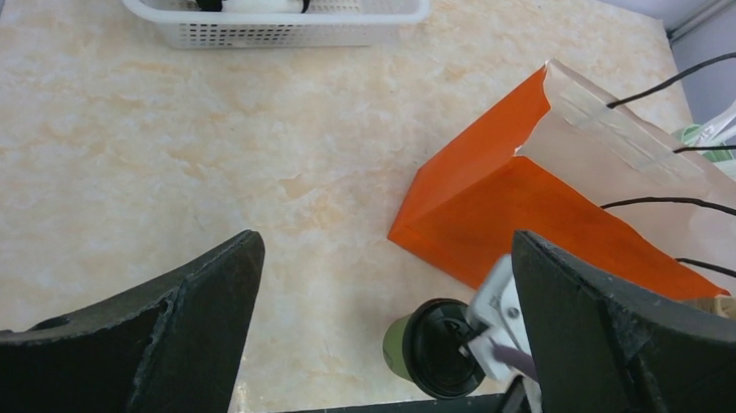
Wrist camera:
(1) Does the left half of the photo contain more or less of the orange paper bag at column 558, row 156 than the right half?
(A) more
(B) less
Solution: B
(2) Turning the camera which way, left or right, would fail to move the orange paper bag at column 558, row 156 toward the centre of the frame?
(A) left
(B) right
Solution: A
